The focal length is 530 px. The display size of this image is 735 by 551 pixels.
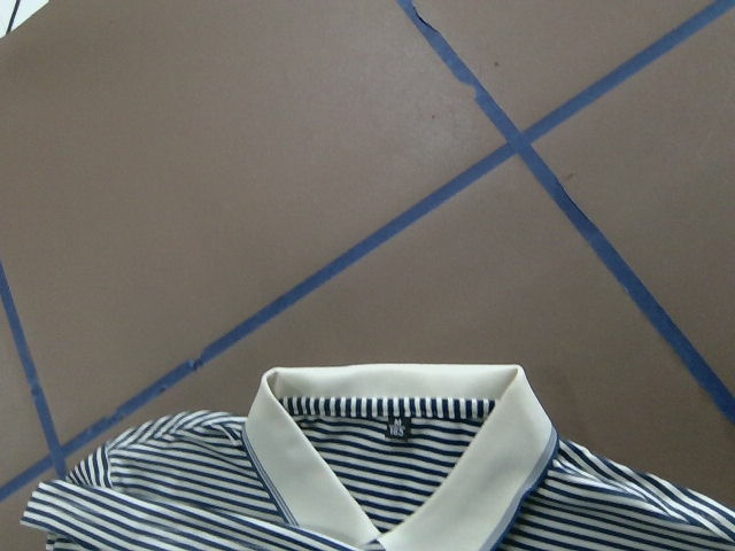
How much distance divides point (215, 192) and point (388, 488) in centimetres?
24.6

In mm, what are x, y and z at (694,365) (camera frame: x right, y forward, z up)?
(176, 287, -50)

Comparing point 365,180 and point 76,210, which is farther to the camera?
point 76,210

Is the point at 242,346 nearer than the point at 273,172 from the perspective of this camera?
Yes

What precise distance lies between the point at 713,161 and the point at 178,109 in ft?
1.263

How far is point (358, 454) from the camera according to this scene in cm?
31.6

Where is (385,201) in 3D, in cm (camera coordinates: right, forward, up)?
(1.1, 36.2, 4.9)

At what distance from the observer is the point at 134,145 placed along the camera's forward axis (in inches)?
17.27

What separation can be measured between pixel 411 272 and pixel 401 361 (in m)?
0.057

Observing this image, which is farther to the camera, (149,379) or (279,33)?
(279,33)

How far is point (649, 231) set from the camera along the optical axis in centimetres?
31.0

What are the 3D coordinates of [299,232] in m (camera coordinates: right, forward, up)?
(-0.049, 0.375, 0.029)

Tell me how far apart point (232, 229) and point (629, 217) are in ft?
0.874

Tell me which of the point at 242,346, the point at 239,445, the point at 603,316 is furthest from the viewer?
the point at 242,346

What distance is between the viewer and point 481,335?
0.322 metres

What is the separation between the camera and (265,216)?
1.267ft

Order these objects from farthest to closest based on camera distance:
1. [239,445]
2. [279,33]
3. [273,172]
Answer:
[279,33] > [273,172] > [239,445]

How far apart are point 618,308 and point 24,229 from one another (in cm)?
46.3

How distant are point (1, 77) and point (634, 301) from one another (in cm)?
58.2

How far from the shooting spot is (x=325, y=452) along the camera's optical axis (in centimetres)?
32.2

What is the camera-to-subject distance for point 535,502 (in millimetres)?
280

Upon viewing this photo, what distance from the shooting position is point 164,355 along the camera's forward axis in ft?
1.251

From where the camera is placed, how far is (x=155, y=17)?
0.469 meters
